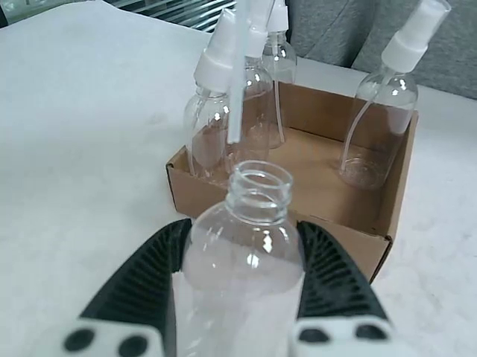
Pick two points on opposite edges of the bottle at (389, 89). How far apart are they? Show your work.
True size ≈ 3.9 cm
Endpoints: (363, 80), (417, 99)
Size in the image = √((417 − 363)² + (99 − 80)²) = 57 px
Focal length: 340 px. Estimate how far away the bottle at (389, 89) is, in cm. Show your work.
Depth = focal length × true size / size in the image = 340 × 3.9 / 57 = 23.3 cm
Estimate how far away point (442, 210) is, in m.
0.27
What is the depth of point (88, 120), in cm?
36.5
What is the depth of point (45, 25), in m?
0.57
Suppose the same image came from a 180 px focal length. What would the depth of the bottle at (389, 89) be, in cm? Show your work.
Depth = focal length × true size / size in the image = 180 × 3.9 / 57 = 12.3 cm
